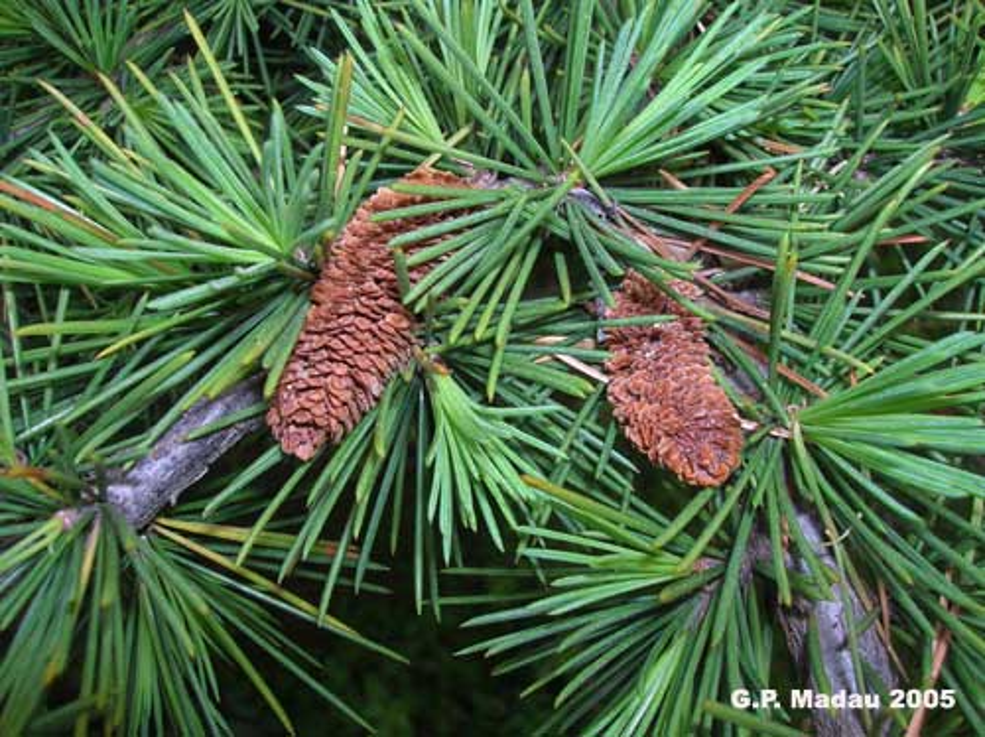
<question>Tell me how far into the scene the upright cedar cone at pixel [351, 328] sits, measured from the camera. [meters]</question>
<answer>0.221</answer>
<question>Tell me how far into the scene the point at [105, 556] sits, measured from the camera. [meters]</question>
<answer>0.221</answer>
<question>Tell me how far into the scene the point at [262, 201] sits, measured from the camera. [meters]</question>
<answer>0.223</answer>
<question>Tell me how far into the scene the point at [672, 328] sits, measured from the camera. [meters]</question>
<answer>0.232</answer>
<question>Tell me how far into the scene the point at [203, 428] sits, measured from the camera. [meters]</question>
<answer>0.223</answer>
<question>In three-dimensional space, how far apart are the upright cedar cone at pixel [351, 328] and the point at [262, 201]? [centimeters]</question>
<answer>2.5</answer>
